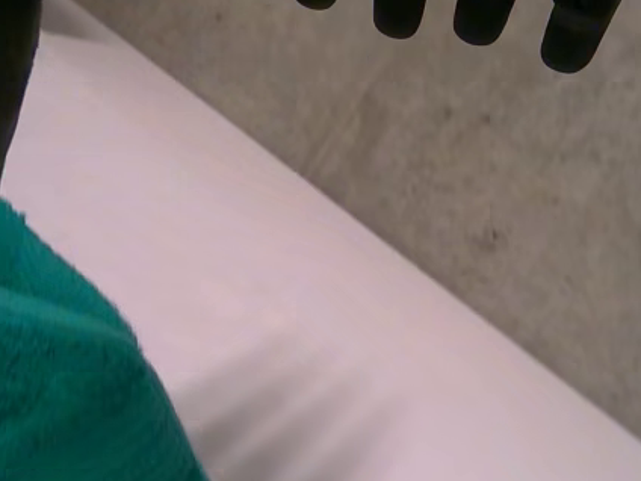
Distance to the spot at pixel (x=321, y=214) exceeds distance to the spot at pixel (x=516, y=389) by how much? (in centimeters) 9.9 cm.
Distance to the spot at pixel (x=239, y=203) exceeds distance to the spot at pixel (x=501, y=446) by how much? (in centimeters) 10.4 cm.
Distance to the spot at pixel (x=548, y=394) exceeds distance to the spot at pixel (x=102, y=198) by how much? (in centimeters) 11.8 cm.
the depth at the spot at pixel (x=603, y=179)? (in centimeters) 56.7 cm.
